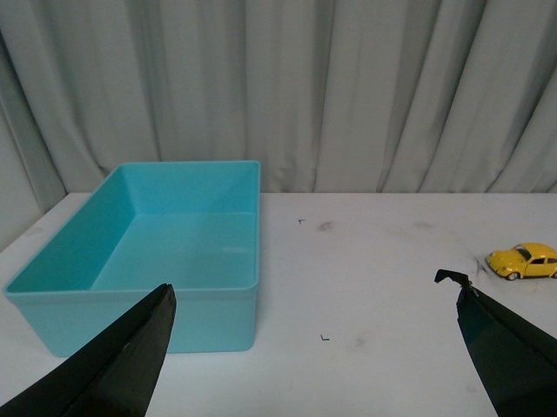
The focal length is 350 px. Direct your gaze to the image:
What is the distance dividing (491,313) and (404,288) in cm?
41.6

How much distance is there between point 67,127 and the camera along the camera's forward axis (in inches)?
22.61

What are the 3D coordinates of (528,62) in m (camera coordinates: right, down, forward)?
(0.394, -0.237, 0.542)

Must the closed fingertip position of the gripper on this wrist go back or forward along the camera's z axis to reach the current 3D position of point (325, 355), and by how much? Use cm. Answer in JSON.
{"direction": "forward", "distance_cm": 28.2}

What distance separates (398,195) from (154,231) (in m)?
0.480

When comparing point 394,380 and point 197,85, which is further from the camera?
point 197,85

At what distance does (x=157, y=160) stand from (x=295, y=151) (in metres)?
0.244

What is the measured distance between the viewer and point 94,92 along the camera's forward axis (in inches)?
21.88

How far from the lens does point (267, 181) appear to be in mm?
644

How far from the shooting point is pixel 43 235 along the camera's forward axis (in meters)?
0.570

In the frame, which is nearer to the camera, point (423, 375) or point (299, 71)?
point (423, 375)

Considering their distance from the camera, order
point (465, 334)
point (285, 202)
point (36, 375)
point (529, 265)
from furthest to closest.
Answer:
point (285, 202) > point (529, 265) > point (36, 375) > point (465, 334)

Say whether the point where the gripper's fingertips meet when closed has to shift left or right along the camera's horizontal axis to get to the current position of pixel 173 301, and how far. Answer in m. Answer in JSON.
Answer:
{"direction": "left", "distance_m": 0.040}

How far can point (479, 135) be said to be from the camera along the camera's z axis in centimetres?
61.3

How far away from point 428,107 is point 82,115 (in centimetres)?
58.3

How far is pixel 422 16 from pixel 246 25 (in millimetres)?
260

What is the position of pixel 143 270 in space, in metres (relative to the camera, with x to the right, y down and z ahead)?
(-0.192, 0.081, 0.493)

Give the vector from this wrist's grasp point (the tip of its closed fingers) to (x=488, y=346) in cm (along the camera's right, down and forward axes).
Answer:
(4.4, 1.2, -1.5)

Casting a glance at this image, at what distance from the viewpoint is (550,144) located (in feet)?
2.038

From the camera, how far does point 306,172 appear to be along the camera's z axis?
63.8 centimetres

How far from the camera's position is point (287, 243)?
559mm

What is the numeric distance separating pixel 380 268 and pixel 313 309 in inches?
5.19

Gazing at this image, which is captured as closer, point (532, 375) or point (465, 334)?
point (532, 375)

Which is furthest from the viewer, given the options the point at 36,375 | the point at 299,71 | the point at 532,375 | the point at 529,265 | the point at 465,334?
the point at 299,71

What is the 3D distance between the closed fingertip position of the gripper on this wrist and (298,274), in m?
0.399

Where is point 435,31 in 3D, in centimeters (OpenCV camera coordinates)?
(23.3, -27.0, 51.1)

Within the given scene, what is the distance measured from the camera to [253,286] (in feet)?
1.049
